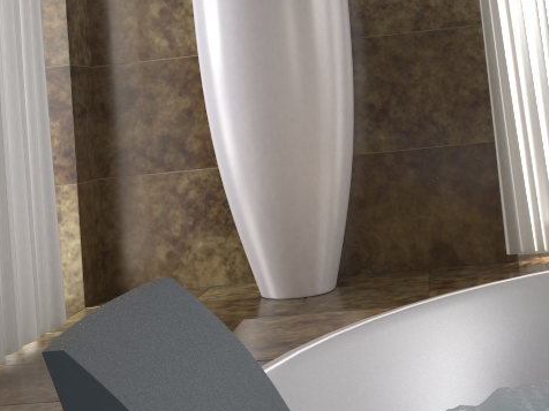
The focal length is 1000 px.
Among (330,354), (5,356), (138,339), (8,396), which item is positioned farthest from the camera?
(5,356)

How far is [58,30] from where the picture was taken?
3025 millimetres

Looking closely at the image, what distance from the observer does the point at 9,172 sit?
2.48 meters

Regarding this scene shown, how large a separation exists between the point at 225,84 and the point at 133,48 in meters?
0.57

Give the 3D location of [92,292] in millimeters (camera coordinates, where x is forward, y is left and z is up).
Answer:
(3161, 544, -249)

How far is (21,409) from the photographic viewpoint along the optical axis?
2029 mm

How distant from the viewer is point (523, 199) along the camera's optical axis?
2996 mm

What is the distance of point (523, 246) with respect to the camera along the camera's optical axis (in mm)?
3012

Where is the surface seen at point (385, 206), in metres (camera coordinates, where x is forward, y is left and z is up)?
(3.13, -0.34, 0.00)

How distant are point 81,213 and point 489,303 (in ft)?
5.84

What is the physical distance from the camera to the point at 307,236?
281cm

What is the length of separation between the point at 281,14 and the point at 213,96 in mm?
309

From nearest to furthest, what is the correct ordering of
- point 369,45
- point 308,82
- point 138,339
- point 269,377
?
point 138,339
point 269,377
point 308,82
point 369,45

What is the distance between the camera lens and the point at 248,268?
3211 mm

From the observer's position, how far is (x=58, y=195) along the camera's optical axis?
10.1 feet

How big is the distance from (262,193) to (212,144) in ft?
1.53

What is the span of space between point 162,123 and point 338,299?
33.2 inches

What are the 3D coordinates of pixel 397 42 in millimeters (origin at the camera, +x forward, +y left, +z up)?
(3072, -382, 498)

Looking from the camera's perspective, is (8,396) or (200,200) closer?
(8,396)

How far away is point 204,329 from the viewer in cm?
108

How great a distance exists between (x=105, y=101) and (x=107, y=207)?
1.09ft

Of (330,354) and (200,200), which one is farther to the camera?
(200,200)

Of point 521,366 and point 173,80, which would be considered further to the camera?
point 173,80
